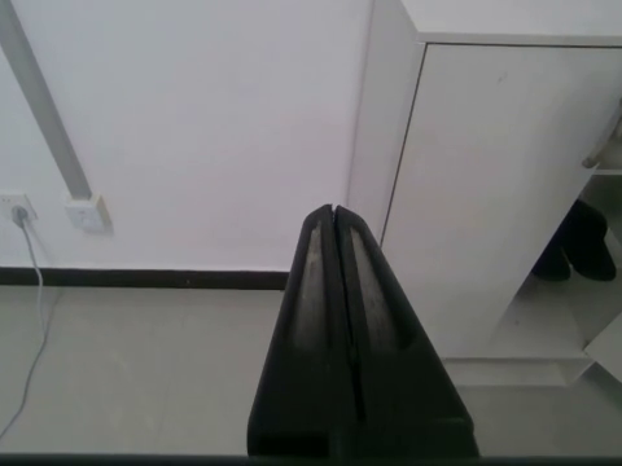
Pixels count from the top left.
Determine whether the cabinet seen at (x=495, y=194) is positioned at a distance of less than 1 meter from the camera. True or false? true
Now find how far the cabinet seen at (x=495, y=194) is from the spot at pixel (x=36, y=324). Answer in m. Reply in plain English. Best guess: 1.041 meters.
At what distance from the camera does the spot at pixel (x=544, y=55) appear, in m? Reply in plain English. The spot at pixel (x=544, y=55) sits about 0.392 meters away.
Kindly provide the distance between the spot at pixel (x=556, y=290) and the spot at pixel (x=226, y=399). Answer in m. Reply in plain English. They're about 0.761 meters apart.
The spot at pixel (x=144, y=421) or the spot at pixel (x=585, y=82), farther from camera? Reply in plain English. That would be the spot at pixel (x=144, y=421).
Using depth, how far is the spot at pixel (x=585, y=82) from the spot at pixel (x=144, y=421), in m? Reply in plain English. 0.927 meters
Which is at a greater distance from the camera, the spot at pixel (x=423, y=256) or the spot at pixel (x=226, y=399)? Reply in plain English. The spot at pixel (x=226, y=399) is more distant.
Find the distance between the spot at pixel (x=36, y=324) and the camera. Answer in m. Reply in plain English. About 1.001 meters.
